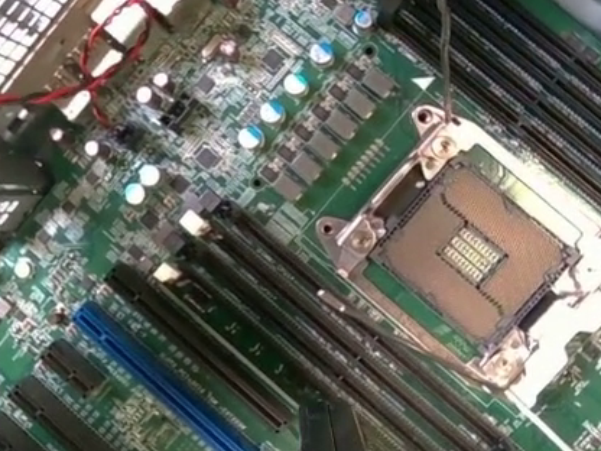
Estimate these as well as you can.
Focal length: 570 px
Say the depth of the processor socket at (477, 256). 8.6 in, roughly.
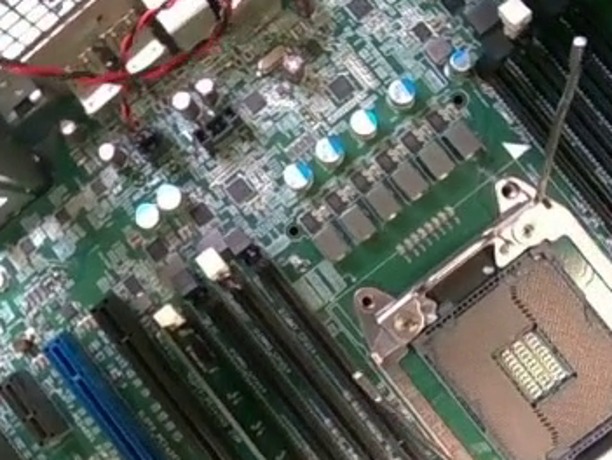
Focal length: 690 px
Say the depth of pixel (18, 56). 7.5 in, roughly.
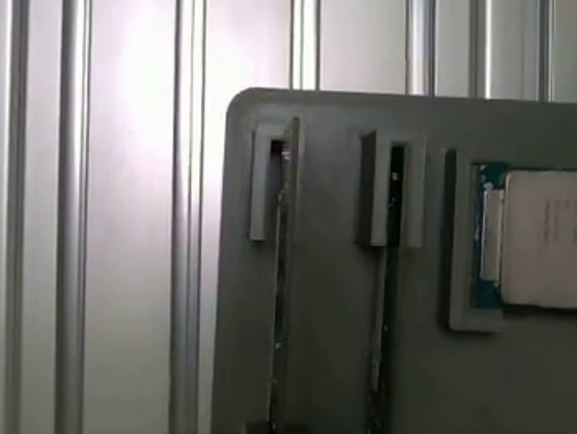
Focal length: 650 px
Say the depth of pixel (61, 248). 8.6 in, roughly.
